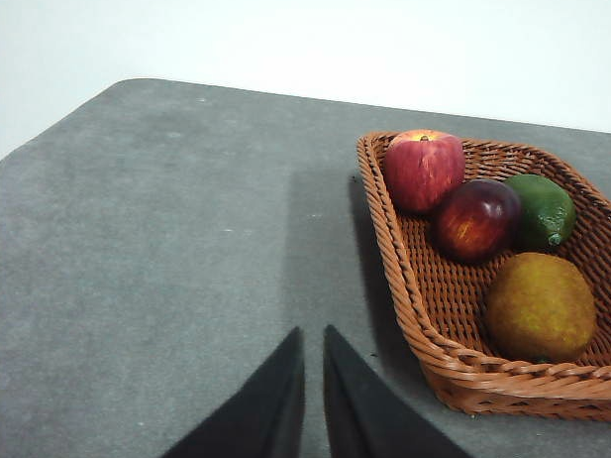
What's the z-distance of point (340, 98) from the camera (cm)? 69.9 cm
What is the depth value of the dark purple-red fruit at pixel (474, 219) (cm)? 31.9 cm
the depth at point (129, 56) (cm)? 66.5 cm
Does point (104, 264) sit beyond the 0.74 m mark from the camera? nope
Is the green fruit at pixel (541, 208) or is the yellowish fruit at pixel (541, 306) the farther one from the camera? the green fruit
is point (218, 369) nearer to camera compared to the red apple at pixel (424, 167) yep
